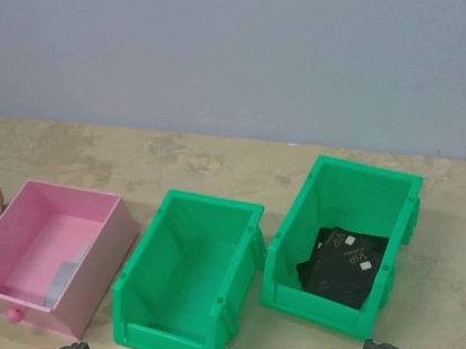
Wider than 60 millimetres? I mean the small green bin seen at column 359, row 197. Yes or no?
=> yes
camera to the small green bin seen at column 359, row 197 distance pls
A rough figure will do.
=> 58 centimetres
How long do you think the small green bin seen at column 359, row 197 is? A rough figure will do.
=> 18 centimetres
